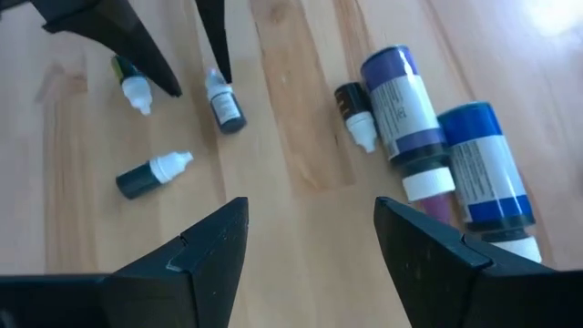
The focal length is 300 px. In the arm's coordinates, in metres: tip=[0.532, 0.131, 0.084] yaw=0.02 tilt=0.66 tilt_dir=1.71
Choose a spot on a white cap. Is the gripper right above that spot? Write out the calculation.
White cap: pixel (428, 183)
Spot straight below the gripper: (318, 231)
Gap right in the picture ≈ 0.065 m
Gap up in the picture ≈ 0.025 m
Picture right, in the arm's axes = (cos(yaw), sin(yaw)) = (cos(0.02), sin(0.02)) = (1.000, 0.020)
Picture up, in the arm's axes = (-sin(yaw), cos(yaw)) = (-0.020, 1.000)
Move = gap right × picture right + gap up × picture up = 0.065 × (1.000, 0.020) + 0.025 × (-0.020, 1.000) = (0.065, 0.026) m
Target = tip + move = (0.532, 0.131) + (0.065, 0.026) = (0.597, 0.157) m
Length of the move = √(0.065² + 0.026²) = 0.070 m
Lined up (within 0.02 m)? 0.070 ≥ 0.02, so no
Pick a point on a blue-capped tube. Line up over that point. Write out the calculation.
Blue-capped tube: pixel (493, 196)
Spot straight below the gripper: (318, 231)
Gap right in the picture ≈ 0.098 m
Gap up in the picture ≈ 0.017 m
Picture right, in the arm's axes = (cos(yaw), sin(yaw)) = (cos(0.02), sin(0.02)) = (1.000, 0.020)
Picture up, in the arm's axes = (-sin(yaw), cos(yaw)) = (-0.020, 1.000)
Move = gap right × picture right + gap up × picture up = 0.098 × (1.000, 0.020) + 0.017 × (-0.020, 1.000) = (0.098, 0.019) m
Target = tip + move = (0.532, 0.131) + (0.098, 0.019) = (0.630, 0.150) m
Length of the move = √(0.098² + 0.019²) = 0.100 m
Already lined up (within 0.02 m)? 0.100 ≥ 0.02, so no
